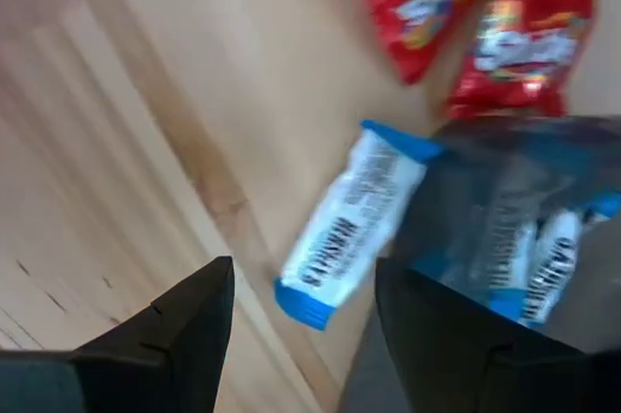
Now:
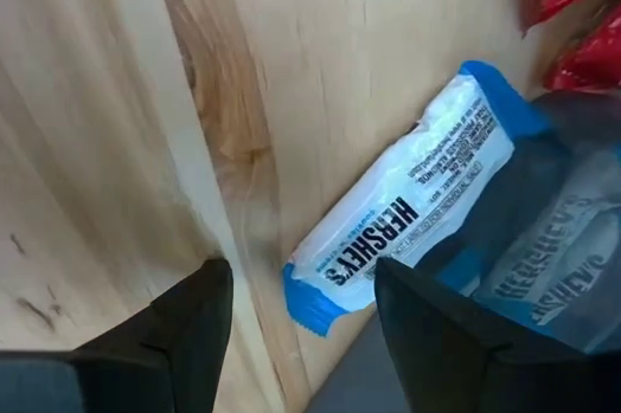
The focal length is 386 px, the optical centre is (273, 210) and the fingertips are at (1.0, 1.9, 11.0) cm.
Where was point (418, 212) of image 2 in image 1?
[358, 225]
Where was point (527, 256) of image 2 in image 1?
[491, 247]
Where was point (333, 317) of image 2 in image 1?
[325, 314]
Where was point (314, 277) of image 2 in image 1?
[298, 283]
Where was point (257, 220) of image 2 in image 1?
[250, 249]
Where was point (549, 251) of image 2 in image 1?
[509, 240]
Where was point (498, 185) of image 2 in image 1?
[423, 195]
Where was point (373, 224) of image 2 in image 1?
[329, 239]
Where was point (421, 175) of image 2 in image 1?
[353, 200]
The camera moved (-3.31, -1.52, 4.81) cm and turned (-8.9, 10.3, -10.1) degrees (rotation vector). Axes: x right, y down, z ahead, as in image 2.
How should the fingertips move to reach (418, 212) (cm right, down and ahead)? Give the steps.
Same point in image 1: (358, 225)
Lens distortion: small
Without the rotation = (358, 225) rotated by (8.9, -10.3, 10.1) degrees = (289, 174)
Parallax in x = 289 - 418 = -129 px
Pixels from centre = 289 - 273 = 16 px
Depth = (focal length · move right - pixels from centre · move ahead) / parallax = (386 · (-3.31) - 16 · 4.81) / (-129) = (-1277.66 - 76.96) / (-129) = -1354.62 / (-129) = 10.5 cm
Right of the camera = (x - centre x) · depth / focal length = (418 - 273) · 10.5 / 386 = 3.9 cm
Down from the camera = (y - centre y) · depth / focal length = (212 - 210) · 10.5 / 386 = 0.1 cm
Offset = (right, down, depth) - fingertips = (3.9, 0.1, 10.5) - (1.0, 1.9, 11.0) = (2.9, -1.8, -0.5) cm
If I closed now, would that point be between the fingertips? no
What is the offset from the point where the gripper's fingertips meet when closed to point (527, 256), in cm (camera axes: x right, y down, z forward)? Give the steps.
Same point in image 1: (491, 247)
Lens distortion: small
Without the rotation = (491, 247) rotated by (8.9, -10.3, 10.1) degrees = (402, 215)
Parallax in x = 402 - 527 = -125 px
Pixels from centre = 402 - 273 = 129 px
Depth = (focal length · move right - pixels from centre · move ahead) / parallax = (386 · (-3.31) - 129 · 4.81) / (-125) = (-1277.66 - 620.49) / (-125) = -1898.15 / (-125) = 15.2 cm
Right of the camera = (x - centre x) · depth / focal length = (527 - 273) · 15.2 / 386 = 10.0 cm
Down from the camera = (y - centre y) · depth / focal length = (256 - 210) · 15.2 / 386 = 1.8 cm
Offset = (right, down, depth) - fingertips = (10.0, 1.8, 15.2) - (1.0, 1.9, 11.0) = (9.0, -0.1, 4.2) cm
If I closed now, would that point be between the fingertips? no
